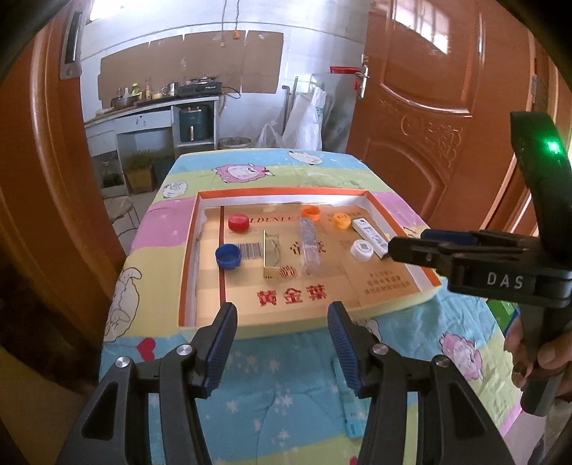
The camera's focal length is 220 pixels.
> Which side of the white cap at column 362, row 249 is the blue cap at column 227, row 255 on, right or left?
Left.
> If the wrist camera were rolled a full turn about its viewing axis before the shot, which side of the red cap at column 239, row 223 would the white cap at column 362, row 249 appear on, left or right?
Right.
